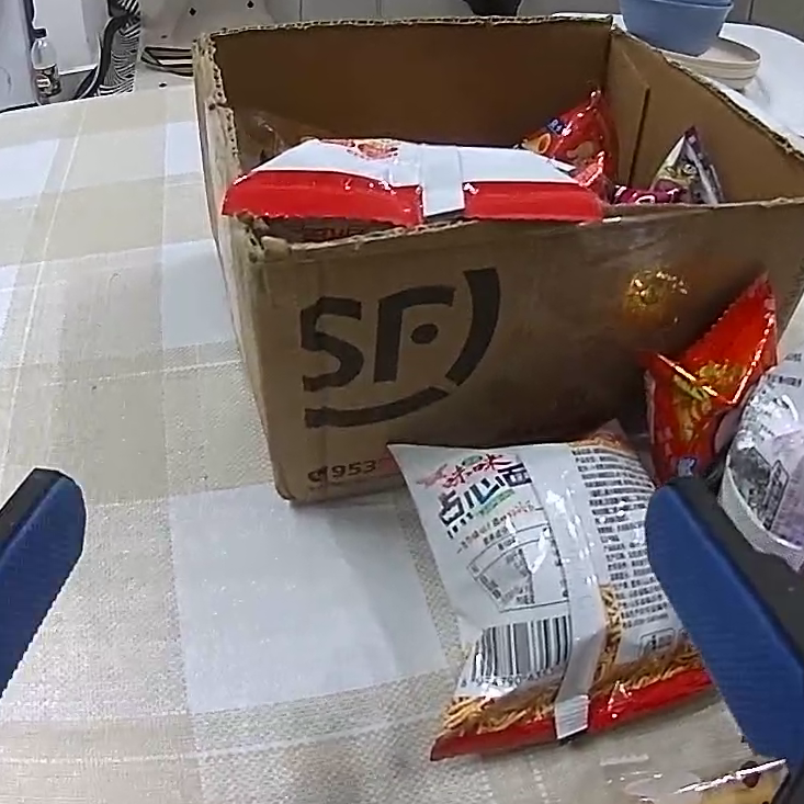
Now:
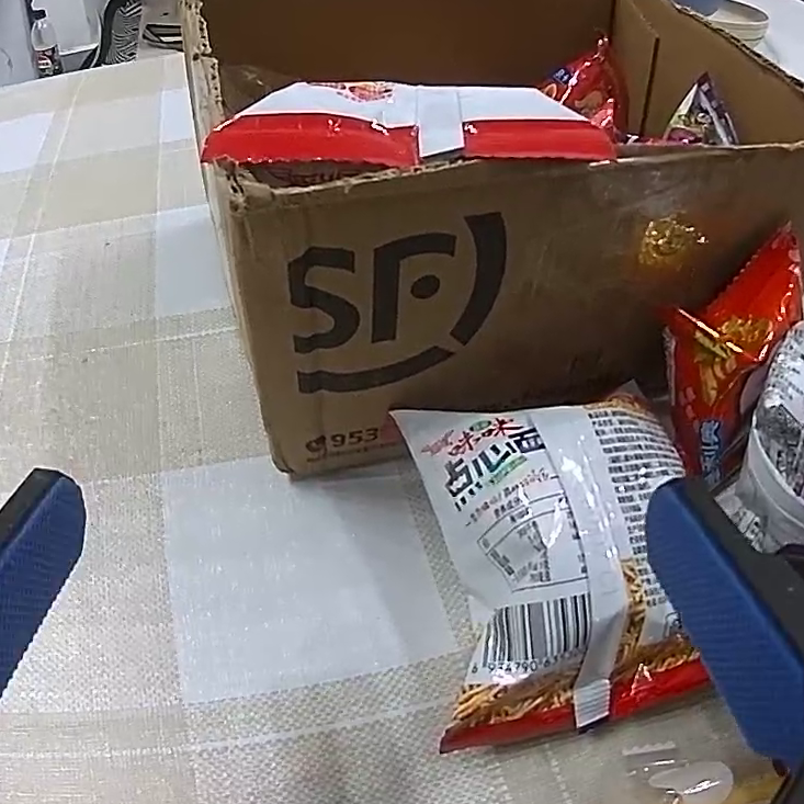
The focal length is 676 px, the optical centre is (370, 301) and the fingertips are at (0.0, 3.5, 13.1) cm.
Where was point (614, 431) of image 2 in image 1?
[596, 467]
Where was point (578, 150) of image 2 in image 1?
[568, 213]
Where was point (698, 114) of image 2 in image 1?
[684, 166]
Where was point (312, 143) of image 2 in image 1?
[324, 200]
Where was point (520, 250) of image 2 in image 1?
[513, 300]
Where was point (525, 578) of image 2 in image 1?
[511, 601]
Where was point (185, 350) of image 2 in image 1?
[191, 381]
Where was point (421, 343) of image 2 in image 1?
[419, 384]
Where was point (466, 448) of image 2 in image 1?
[458, 480]
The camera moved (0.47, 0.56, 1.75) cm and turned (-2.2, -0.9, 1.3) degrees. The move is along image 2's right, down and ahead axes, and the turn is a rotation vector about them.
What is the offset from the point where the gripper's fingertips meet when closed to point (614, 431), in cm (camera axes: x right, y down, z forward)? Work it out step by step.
Same point in image 1: (596, 467)
Lens distortion: too large to triangulate
Depth ≈ 21.2 cm
Right of the camera ≈ 8.2 cm
Down from the camera ≈ 4.3 cm
From the fingertips = (right, down, depth) − fingertips = (8.2, 4.3, 21.2) − (0.0, 3.5, 13.1) = (8.2, 0.8, 8.1) cm
Between the fingers? no
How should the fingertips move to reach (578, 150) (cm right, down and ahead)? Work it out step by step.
Same point in image 1: (568, 213)
Lens distortion: too large to triangulate
Depth ≈ 17.7 cm
Right of the camera ≈ 5.8 cm
Down from the camera ≈ -4.2 cm
From the fingertips = (right, down, depth) − fingertips = (5.8, -4.2, 17.7) − (0.0, 3.5, 13.1) = (5.8, -7.7, 4.6) cm
Between the fingers? no
